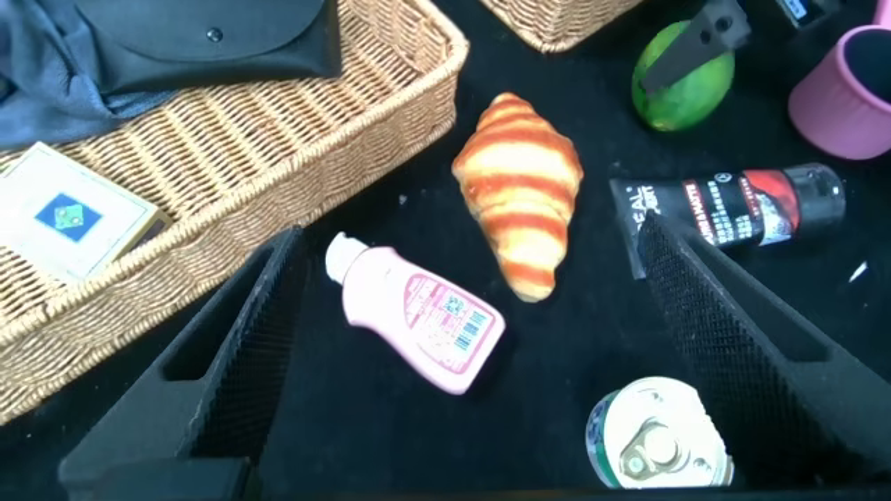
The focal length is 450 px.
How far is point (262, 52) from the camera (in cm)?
31.2
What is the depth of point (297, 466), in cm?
24.4
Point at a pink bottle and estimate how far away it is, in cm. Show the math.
Pixel: (435, 322)
Opposite edges: (325, 259), (485, 359)
Apparent span = sqrt((485 - 325)^2 + (359 - 259)^2) = 189 px
True span: about 11.0 cm
Distance = focal length * true span / apparent span = 450 * 11.0 / 189 = 26.2 cm
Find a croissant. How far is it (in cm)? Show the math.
Pixel: (518, 173)
Opposite edges: (477, 220), (580, 166)
Apparent span = sqrt((580 - 477)^2 + (220 - 166)^2) = 116 px
True span: about 7.6 cm
Distance = focal length * true span / apparent span = 450 * 7.6 / 116 = 29.5 cm
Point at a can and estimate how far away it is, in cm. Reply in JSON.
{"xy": [655, 444], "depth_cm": 22.8}
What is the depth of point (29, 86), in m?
0.293
